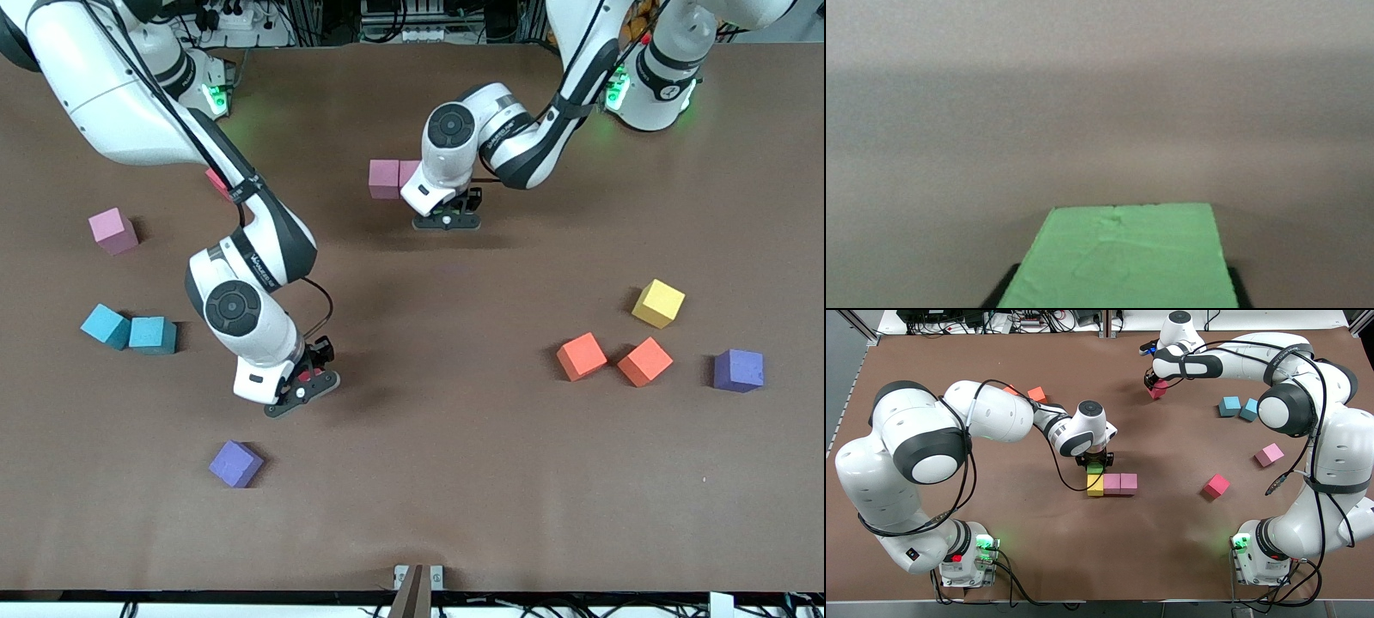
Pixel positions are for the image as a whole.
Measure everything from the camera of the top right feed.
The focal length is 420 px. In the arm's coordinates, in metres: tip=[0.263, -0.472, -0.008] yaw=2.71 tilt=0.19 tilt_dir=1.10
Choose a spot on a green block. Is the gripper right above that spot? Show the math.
Green block: at (1116, 291)
Going straight down, the gripper lands at: (1124, 293)
Offset right in the picture: about 0.002 m
Offset up in the picture: about 0.035 m
Picture right, in the arm's axes = (cos(yaw), sin(yaw)) = (cos(2.71), sin(2.71)) = (-0.908, 0.418)
Picture up, in the arm's axes = (-sin(yaw), cos(yaw)) = (-0.418, -0.908)
Move = offset right * picture right + offset up * picture up = 0.002 * (-0.908, 0.418) + 0.035 * (-0.418, -0.908) = (-0.016, -0.031) m
Target = tip + move = (0.263, -0.472) + (-0.016, -0.031) = (0.247, -0.503) m
Distance to move = sqrt((-0.016)^2 + (-0.031)^2) = 0.035 m
Lined up (within 0.02 m)? 0.035 >= 0.02, so no
